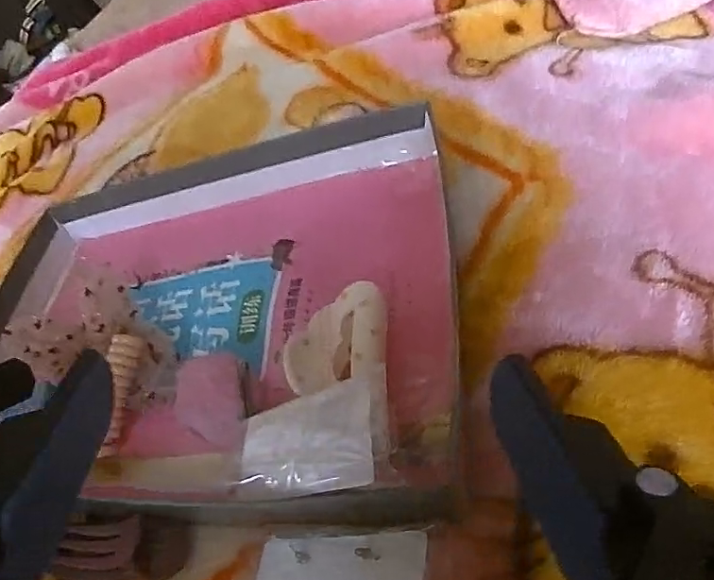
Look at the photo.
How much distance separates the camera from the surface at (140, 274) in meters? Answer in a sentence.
From the lens, the surface at (140, 274) is about 0.367 m away.
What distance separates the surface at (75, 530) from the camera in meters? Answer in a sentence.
The surface at (75, 530) lies at roughly 0.242 m from the camera.
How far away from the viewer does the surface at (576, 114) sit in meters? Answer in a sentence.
From where the picture was taken, the surface at (576, 114) is about 0.313 m away.
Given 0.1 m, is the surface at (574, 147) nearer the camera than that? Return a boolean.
False
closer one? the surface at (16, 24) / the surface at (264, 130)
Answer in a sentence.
Looking at the surface at (16, 24) and the surface at (264, 130), the camera sits closer to the surface at (264, 130).
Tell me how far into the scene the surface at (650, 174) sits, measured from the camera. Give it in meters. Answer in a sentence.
Relative to the camera, the surface at (650, 174) sits at a depth of 0.267 m.
